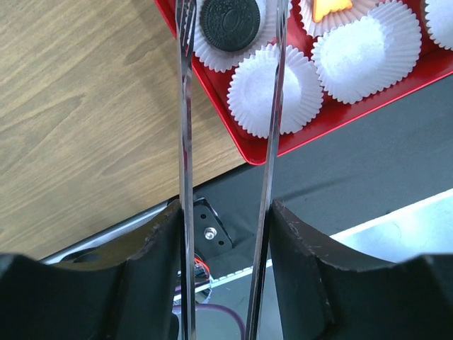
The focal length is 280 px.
The red box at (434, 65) - right of the hand or not? (Y/N) -> Y
How far does the arm still need to advance before the fingertips are even with the red box in centimetres? -> ~11.1 cm
gripper axis vs the black cookie: inside 2 cm? (Y/N) -> N
